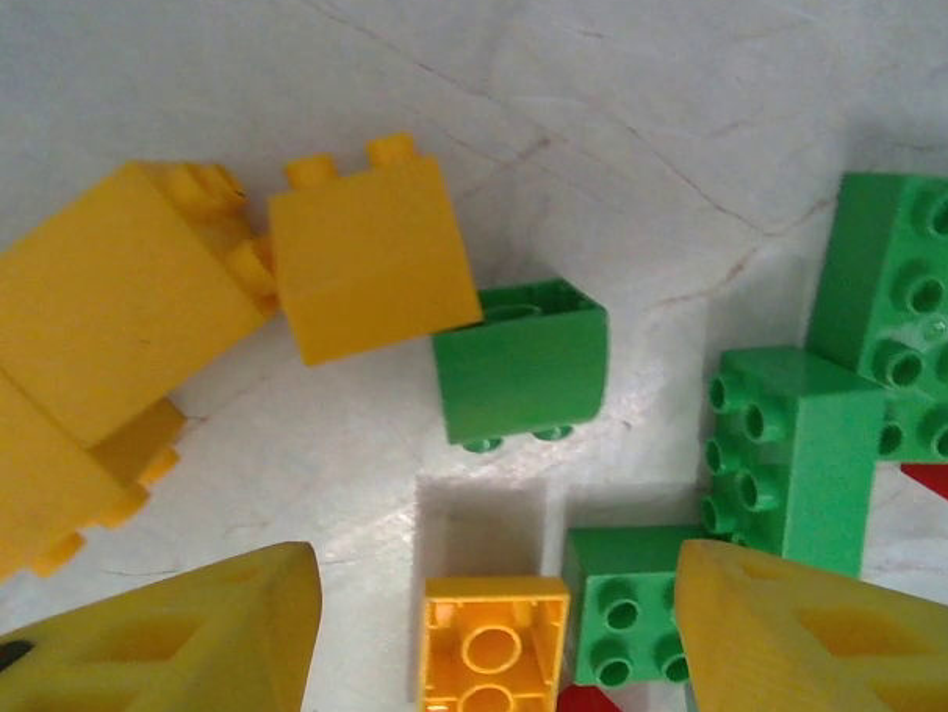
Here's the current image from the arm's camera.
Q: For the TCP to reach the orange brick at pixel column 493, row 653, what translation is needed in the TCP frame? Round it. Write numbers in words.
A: zero inches to the left, two inches down and one inch forward
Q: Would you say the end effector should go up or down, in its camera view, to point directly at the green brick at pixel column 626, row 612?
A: down
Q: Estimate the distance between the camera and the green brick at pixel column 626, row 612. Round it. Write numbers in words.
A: six inches
